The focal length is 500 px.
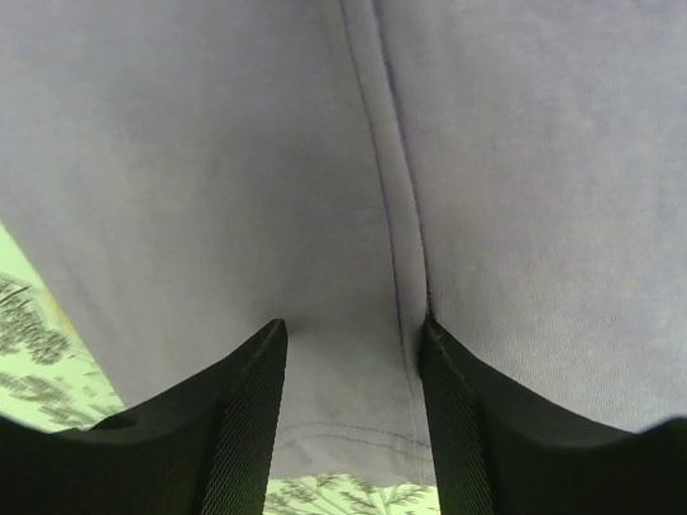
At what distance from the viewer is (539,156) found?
11.2 cm

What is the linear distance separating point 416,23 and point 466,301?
0.073m

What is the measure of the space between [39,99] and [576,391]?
6.65 inches

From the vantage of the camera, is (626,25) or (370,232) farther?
(370,232)

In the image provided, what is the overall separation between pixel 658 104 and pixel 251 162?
0.301 ft

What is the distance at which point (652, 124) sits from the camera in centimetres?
10.4

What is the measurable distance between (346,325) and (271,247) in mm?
34

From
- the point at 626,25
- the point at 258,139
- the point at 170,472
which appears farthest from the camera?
the point at 258,139

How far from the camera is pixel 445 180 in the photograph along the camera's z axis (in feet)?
0.389

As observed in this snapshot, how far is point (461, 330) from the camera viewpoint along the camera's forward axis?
5.66 inches

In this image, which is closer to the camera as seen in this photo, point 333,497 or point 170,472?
point 170,472

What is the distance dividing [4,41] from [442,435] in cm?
13.4

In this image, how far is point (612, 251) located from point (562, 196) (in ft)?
0.069

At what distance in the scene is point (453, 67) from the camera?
104 mm

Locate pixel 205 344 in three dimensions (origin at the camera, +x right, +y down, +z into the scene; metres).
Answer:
(-0.045, 0.029, 0.164)

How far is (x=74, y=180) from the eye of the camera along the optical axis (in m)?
0.135

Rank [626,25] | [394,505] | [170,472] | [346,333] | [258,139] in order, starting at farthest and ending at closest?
[394,505] > [346,333] > [258,139] > [626,25] > [170,472]

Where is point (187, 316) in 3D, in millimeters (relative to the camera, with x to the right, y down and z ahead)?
(-49, 19, 158)

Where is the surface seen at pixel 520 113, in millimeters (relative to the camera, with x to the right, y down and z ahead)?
(39, -31, 107)

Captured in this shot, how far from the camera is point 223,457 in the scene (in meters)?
0.082

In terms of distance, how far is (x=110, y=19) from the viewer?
10.9 centimetres

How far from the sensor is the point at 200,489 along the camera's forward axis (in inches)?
2.78

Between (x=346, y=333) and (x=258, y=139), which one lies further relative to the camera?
(x=346, y=333)
